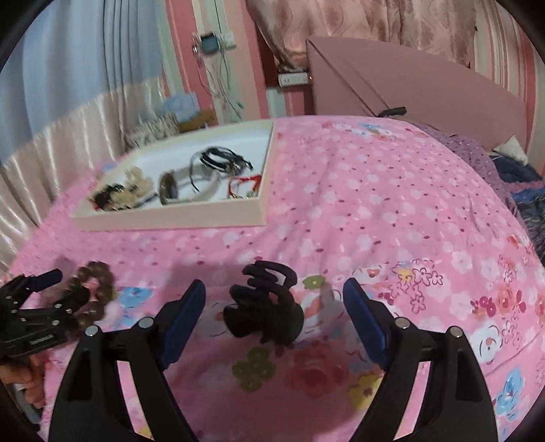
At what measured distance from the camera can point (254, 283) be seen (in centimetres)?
10.8

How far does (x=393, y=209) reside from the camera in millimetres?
186

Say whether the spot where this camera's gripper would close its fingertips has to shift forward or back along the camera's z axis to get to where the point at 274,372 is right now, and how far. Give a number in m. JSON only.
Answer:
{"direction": "back", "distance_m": 0.027}

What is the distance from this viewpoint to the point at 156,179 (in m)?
0.315

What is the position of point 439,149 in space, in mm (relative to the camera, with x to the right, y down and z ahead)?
(304, -134, 276)

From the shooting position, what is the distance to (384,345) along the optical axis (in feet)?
0.202

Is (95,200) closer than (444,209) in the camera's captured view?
No

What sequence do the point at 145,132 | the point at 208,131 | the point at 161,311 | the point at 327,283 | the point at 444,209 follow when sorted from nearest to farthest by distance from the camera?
the point at 161,311 → the point at 327,283 → the point at 444,209 → the point at 208,131 → the point at 145,132

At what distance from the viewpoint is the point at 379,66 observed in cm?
70.0

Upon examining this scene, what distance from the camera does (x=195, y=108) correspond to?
94.7 centimetres

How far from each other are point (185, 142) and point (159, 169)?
3.31 inches

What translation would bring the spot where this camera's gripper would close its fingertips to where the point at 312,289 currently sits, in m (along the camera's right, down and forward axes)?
(0.027, 0.011, 0.013)

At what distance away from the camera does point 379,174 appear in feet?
0.754

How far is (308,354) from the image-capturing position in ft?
0.354

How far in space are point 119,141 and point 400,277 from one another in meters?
0.888

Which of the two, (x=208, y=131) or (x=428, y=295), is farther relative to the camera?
(x=208, y=131)

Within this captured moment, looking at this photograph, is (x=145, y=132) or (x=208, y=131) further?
(x=145, y=132)

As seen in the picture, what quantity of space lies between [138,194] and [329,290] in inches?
11.22

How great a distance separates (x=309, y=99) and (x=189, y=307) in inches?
44.23

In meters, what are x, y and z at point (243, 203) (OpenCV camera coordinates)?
(-0.026, -0.018, 0.182)

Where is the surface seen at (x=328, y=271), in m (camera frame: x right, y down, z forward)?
(0.041, 0.036, 0.151)

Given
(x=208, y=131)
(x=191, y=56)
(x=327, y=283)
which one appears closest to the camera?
(x=327, y=283)

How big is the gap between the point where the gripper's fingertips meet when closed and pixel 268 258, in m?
0.040

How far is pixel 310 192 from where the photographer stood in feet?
0.724

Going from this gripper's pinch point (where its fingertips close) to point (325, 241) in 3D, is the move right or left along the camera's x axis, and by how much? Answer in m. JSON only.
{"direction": "right", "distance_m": 0.042}

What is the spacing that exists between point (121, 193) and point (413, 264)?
0.379 m

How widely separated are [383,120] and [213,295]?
0.477m
